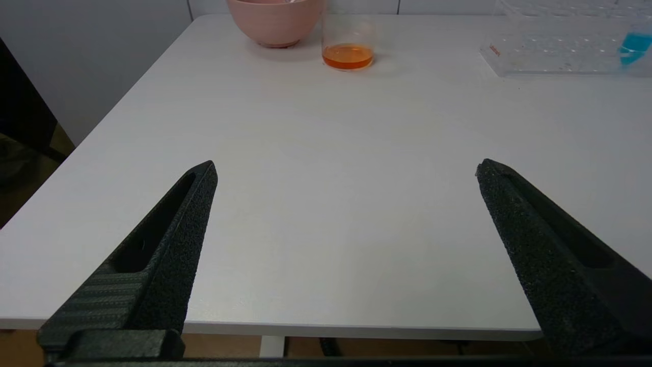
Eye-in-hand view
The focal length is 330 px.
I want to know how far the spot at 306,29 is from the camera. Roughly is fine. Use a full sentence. From the viewpoint of this photo, the spot at 306,29 is 49 centimetres away.
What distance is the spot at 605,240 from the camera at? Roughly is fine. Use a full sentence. Seen from the camera, the spot at 605,240 lies at a depth of 25 centimetres.
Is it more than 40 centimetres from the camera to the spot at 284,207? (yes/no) No.
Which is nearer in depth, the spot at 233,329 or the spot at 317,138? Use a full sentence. Comparing the spot at 233,329 and the spot at 317,138, the smaller distance from the camera belongs to the spot at 233,329.
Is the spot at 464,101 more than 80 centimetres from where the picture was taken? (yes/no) No.
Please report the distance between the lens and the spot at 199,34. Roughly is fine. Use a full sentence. Looking through the camera, the spot at 199,34 is about 55 centimetres away.
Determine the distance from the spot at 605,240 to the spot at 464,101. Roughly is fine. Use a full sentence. The real-world distance between the spot at 605,240 and the spot at 464,101 is approximately 21 centimetres.
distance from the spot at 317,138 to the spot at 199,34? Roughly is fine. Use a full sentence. The real-world distance between the spot at 317,138 and the spot at 199,34 is approximately 35 centimetres.
